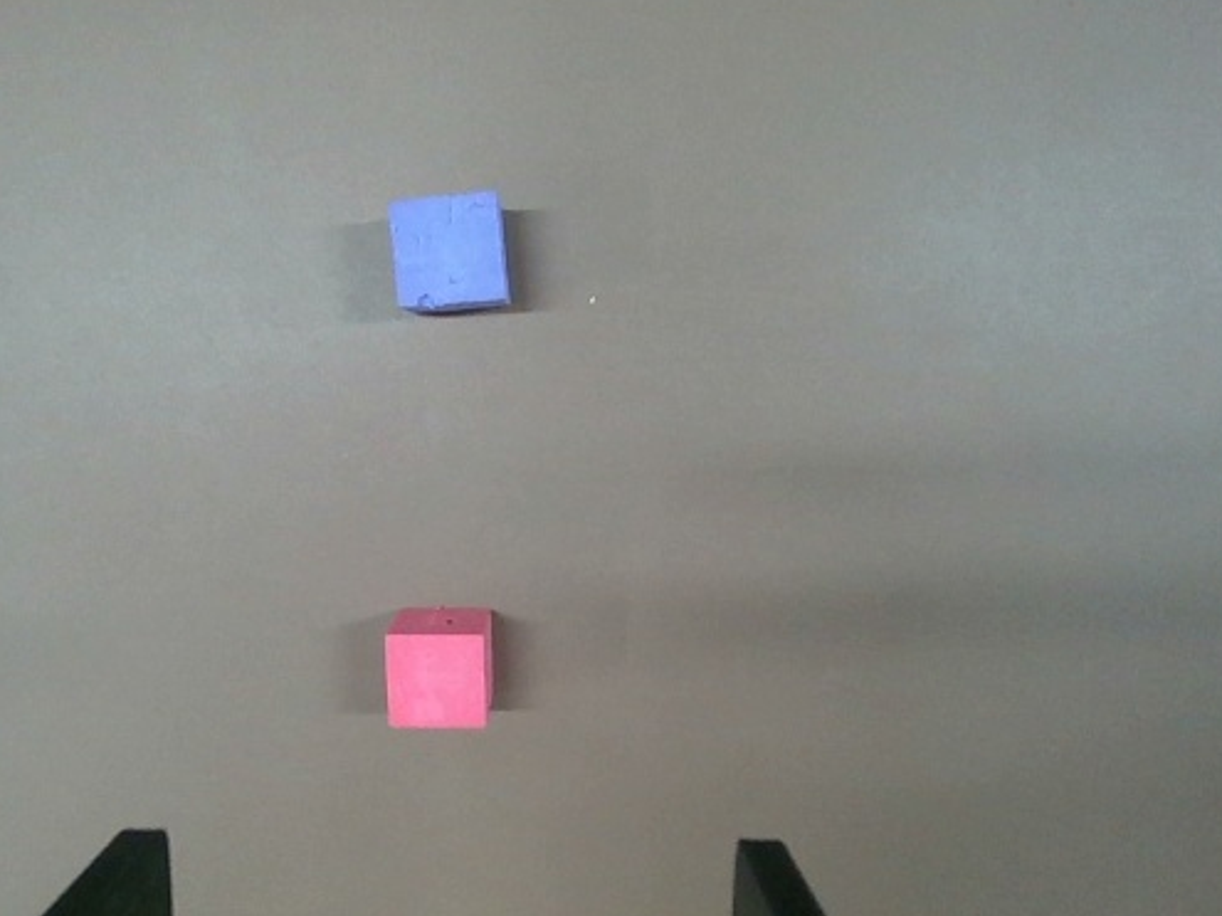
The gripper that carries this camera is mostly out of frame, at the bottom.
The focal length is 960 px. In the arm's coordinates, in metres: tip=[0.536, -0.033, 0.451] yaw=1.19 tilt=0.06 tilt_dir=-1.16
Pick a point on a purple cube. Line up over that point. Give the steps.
Purple cube: at (448, 238)
Spot straight below the gripper: (530, 533)
Error right in the picture: about -0.040 m
Error up in the picture: about 0.176 m
Picture right, in the arm's axes = (cos(yaw), sin(yaw)) = (cos(1.19), sin(1.19)) = (0.372, 0.928)
Picture up, in the arm's axes = (-sin(yaw), cos(yaw)) = (-0.928, 0.372)
Move = error right * picture right + error up * picture up = -0.040 * (0.372, 0.928) + 0.176 * (-0.928, 0.372) = (-0.178, 0.028) m
New position = tip + move = (0.536, -0.033) + (-0.178, 0.028) = (0.358, -0.005) m
Distance to move = sqrt((-0.178)^2 + 0.028^2) = 0.180 m
Lined up to begin with (within 0.02 m)? 0.180 >= 0.02, so no
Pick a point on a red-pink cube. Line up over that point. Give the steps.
Red-pink cube: at (438, 645)
Spot straight below the gripper: (530, 533)
Error right in the picture: about -0.055 m
Error up in the picture: about -0.060 m
Picture right, in the arm's axes = (cos(yaw), sin(yaw)) = (cos(1.19), sin(1.19)) = (0.372, 0.928)
Picture up, in the arm's axes = (-sin(yaw), cos(yaw)) = (-0.928, 0.372)
Move = error right * picture right + error up * picture up = -0.055 * (0.372, 0.928) + (-0.060) * (-0.928, 0.372) = (0.035, -0.073) m
New position = tip + move = (0.536, -0.033) + (0.035, -0.073) = (0.571, -0.106) m
Distance to move = sqrt(0.035^2 + (-0.073)^2) = 0.081 m
Lined up to begin with (within 0.02 m)? 0.081 >= 0.02, so no
